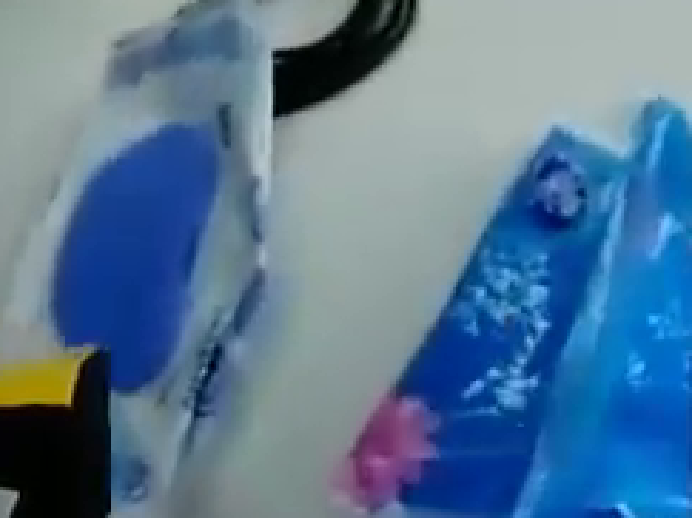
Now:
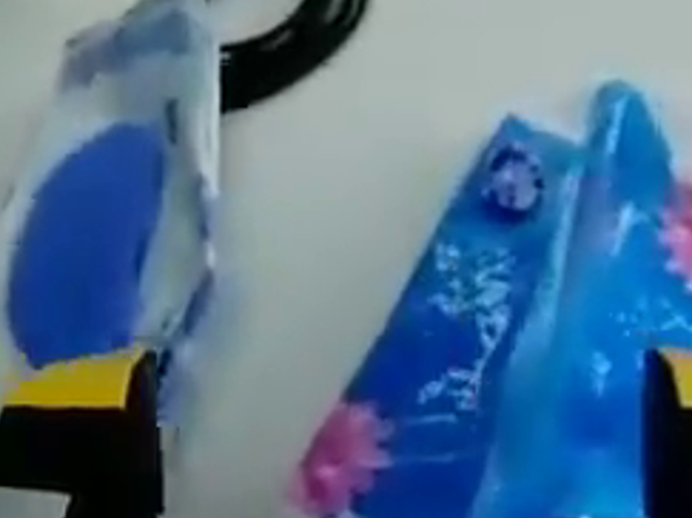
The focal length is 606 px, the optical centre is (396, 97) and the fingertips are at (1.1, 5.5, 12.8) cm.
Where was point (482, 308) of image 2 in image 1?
[526, 310]
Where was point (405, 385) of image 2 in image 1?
[451, 382]
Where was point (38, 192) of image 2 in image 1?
[84, 189]
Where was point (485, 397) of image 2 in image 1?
[531, 393]
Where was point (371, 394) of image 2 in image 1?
[419, 389]
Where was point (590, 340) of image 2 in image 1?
[628, 341]
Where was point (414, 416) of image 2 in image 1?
[460, 411]
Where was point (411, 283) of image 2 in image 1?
[458, 286]
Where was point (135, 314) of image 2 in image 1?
[183, 311]
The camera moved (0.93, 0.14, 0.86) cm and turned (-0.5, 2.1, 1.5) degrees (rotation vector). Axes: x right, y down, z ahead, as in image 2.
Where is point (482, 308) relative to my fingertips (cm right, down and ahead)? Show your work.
Same point in image 1: (526, 310)
Lens distortion: too large to triangulate
Estimated depth ~ 15.1 cm
Right of the camera ~ 2.3 cm
Down from the camera ~ 5.6 cm
Offset = (right, down, depth) - fingertips = (2.3, 5.6, 15.1) - (1.1, 5.5, 12.8) = (1.2, 0.1, 2.3) cm
Between the fingers? no
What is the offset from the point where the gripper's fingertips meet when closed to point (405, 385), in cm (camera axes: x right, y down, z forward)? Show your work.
Same point in image 1: (451, 382)
Lens distortion: too large to triangulate
Estimated depth ~ 14.4 cm
Right of the camera ~ 0.2 cm
Down from the camera ~ 7.5 cm
Offset = (right, down, depth) - fingertips = (0.2, 7.5, 14.4) - (1.1, 5.5, 12.8) = (-0.9, 2.0, 1.6) cm
Between the fingers? no
